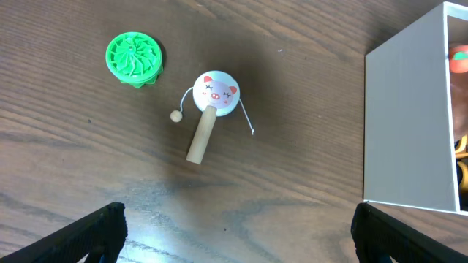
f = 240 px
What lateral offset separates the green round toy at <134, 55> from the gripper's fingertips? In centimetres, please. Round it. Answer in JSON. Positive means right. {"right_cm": -10}
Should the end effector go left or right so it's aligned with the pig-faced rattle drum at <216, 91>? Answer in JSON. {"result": "left"}
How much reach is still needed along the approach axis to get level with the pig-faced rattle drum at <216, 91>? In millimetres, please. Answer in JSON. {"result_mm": 173}
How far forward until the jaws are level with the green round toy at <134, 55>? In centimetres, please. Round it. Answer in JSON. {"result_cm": 16}
